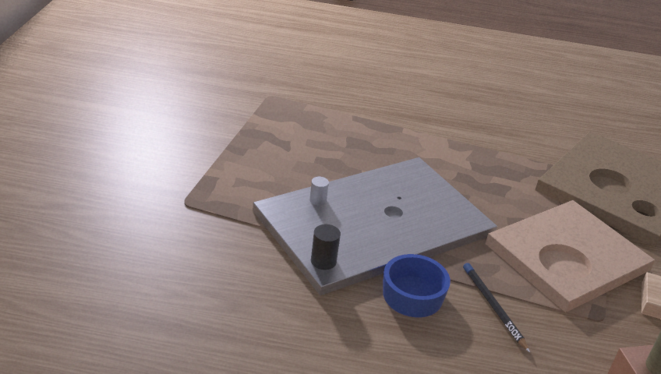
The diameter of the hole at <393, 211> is 2 cm.
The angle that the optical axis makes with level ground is 36 deg.
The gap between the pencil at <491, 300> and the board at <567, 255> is 4 cm.
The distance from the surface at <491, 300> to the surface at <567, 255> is 11 cm.
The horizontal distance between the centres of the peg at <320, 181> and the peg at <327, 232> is 9 cm.
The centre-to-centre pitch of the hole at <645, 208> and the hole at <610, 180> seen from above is 5 cm.
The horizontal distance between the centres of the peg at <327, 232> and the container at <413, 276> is 8 cm.
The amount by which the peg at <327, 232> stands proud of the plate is 3 cm.
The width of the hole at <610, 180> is 4 cm.
